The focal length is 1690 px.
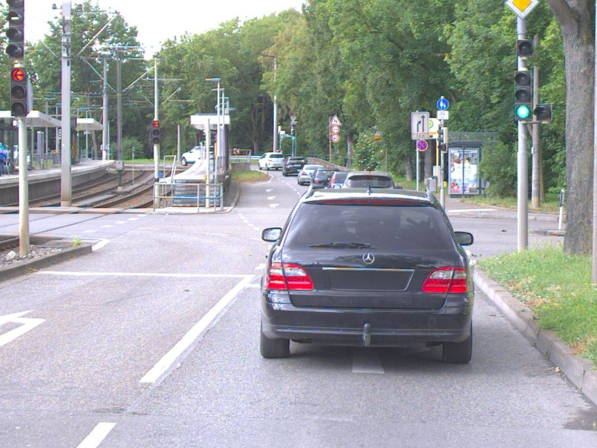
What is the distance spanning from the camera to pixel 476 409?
39.0 feet

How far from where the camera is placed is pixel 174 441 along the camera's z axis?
10101 millimetres

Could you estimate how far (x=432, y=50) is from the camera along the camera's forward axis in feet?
253

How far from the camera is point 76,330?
16.4m

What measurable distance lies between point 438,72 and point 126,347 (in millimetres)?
64151

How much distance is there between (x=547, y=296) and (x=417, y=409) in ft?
25.7

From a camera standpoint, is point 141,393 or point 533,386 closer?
point 141,393

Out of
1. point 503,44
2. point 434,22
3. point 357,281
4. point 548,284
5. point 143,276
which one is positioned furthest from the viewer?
point 434,22

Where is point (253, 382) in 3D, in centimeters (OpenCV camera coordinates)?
(-34, 120, 1292)

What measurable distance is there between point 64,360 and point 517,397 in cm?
390

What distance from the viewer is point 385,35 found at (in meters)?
76.3

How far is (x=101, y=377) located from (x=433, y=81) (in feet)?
218

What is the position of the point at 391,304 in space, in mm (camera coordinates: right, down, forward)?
(717, 615, 12933)

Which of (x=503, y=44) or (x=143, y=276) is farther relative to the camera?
(x=503, y=44)

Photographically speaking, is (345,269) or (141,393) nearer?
(141,393)

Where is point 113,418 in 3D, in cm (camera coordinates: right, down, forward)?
(-119, 123, 1086)

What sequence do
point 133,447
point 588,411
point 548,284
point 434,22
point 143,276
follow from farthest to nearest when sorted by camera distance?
point 434,22
point 143,276
point 548,284
point 588,411
point 133,447

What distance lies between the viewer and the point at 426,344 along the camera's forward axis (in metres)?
12.9

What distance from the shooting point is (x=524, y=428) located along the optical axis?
11.2 meters

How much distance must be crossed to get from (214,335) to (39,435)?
5.98m

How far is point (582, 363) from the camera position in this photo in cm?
1362

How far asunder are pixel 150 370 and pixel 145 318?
4220 millimetres

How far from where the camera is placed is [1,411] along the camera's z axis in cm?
1115
